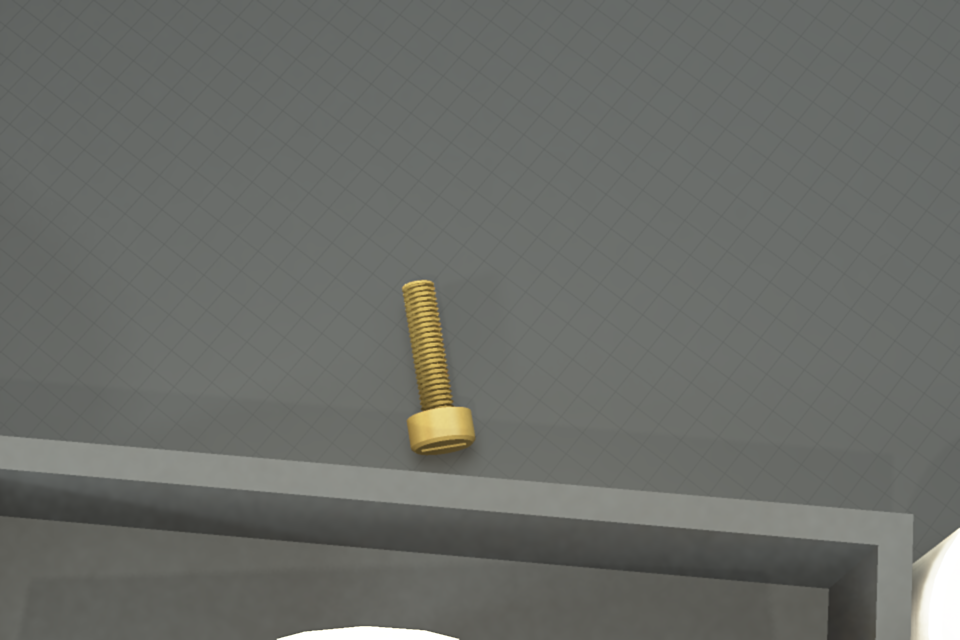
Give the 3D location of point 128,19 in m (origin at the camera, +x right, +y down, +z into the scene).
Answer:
(-0.112, -0.095, 0.581)

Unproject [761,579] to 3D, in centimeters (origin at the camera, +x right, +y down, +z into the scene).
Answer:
(8.0, 7.3, 51.8)

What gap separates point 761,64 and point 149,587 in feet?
0.808

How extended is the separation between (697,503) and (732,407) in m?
0.089

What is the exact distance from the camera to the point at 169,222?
0.561 m

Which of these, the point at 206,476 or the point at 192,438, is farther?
the point at 192,438

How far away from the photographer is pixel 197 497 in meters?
0.476

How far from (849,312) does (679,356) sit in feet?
0.175

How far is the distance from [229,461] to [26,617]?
103 mm

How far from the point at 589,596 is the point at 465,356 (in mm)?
81

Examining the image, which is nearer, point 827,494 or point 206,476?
point 206,476

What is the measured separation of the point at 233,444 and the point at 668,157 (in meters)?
0.159

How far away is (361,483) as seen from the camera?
1.510ft

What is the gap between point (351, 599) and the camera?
52.4cm

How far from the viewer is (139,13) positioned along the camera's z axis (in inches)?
22.91

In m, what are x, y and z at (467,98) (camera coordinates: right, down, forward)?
(-0.004, -0.069, 0.572)

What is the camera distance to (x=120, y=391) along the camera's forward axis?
0.546 m

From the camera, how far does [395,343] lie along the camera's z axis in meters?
0.549

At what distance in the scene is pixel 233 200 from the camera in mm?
563

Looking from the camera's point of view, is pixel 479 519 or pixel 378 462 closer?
pixel 479 519

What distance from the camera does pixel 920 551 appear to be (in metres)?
0.529
